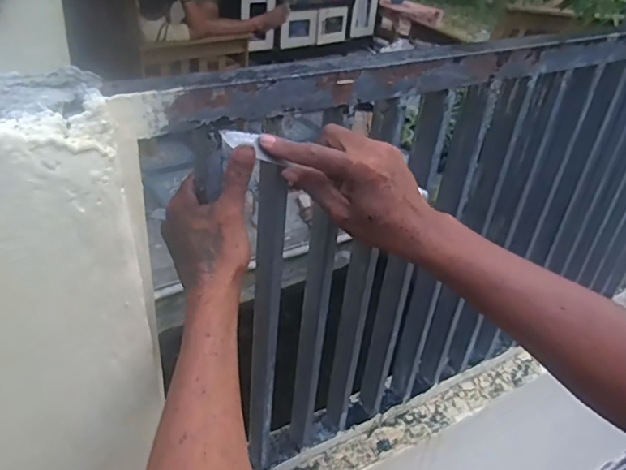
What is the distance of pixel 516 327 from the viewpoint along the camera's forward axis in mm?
424

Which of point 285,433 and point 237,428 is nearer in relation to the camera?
point 237,428

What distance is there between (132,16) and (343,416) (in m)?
2.349

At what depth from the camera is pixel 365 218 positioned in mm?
428

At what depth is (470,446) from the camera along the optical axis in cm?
170.3

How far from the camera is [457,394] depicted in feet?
3.048

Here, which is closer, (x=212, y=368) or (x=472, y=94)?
(x=212, y=368)

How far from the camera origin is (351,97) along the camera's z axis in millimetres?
461

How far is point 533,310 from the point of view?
409mm

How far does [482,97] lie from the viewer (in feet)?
1.900

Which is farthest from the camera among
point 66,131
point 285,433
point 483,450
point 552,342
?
point 483,450

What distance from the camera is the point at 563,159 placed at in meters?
0.756

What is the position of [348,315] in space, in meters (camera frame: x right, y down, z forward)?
(0.044, 0.104, 0.678)

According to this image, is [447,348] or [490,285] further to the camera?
[447,348]

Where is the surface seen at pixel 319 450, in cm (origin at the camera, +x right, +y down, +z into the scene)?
(0.8, 32.1, 77.6)

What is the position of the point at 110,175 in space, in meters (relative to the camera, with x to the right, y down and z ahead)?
(-0.133, -0.039, 0.323)

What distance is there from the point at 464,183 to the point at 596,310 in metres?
0.283

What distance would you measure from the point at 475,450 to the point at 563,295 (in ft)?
4.865

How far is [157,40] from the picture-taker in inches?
99.78

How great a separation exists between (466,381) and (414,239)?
0.609 metres

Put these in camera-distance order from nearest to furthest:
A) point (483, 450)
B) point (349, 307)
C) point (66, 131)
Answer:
point (66, 131) < point (349, 307) < point (483, 450)

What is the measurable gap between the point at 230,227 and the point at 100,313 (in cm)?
12.0

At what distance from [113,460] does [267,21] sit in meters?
2.649
